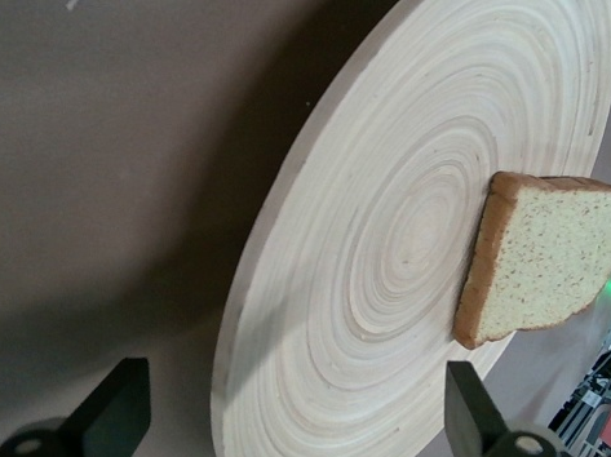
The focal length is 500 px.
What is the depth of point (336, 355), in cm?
23.9
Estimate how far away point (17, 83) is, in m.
0.12
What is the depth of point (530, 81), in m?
0.27
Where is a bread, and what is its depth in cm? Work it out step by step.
Pixel: (552, 253)
Opposite edges: (525, 329), (567, 177)
Apparent size = √((567 − 525)² + (329 − 177)²) = 158 px
Actual size ≈ 10.7 cm
Distance from the camera = focal length × actual size ÷ apparent size = 500 × 10.7 ÷ 158 = 33.9 cm
